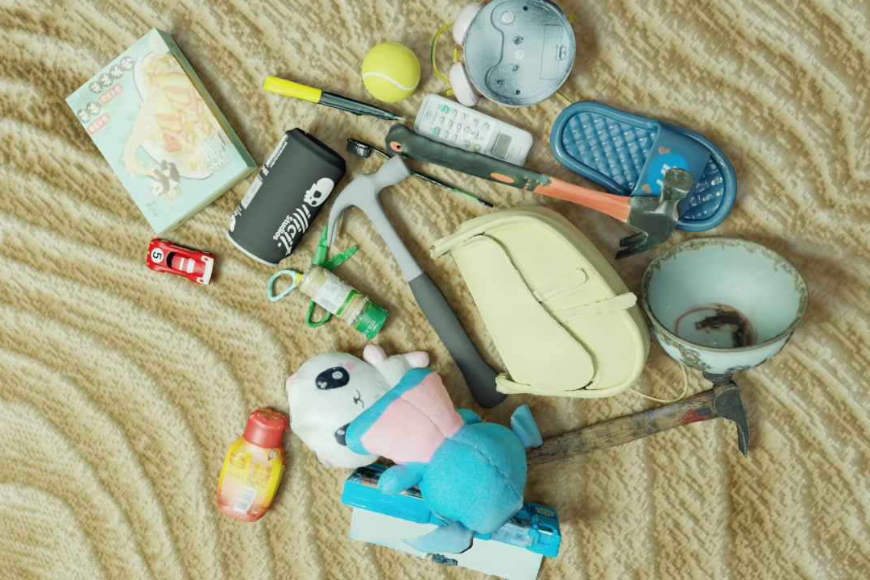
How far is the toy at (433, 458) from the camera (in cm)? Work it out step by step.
Opposite edges: (405, 373), (500, 528)
Real size ≈ 19.4 cm
Size in the image = √((500 − 405)² + (528 − 373)²) = 182 px
Focal length ≈ 740 px
Depth = focal length × real size / size in the image = 740 × 19.4 / 182 = 78.9 cm
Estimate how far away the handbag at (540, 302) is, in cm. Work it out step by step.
Opposite edges: (503, 209), (596, 398)
Real size ≈ 22.6 cm
Size in the image = √((596 − 503)² + (398 − 209)²) = 211 px
Depth = focal length × real size / size in the image = 740 × 22.6 / 211 = 79.3 cm
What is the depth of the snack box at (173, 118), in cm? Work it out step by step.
Opposite edges: (113, 60), (210, 203)
Real size ≈ 20.5 cm
Size in the image = √((210 − 113)² + (203 − 60)²) = 173 px
Depth = focal length × real size / size in the image = 740 × 20.5 / 173 = 87.7 cm
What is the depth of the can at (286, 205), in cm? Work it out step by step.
Opposite edges: (322, 142), (247, 255)
Real size ≈ 15.5 cm
Size in the image = √((322 − 247)² + (255 − 142)²) = 136 px
Depth = focal length × real size / size in the image = 740 × 15.5 / 136 = 84.3 cm
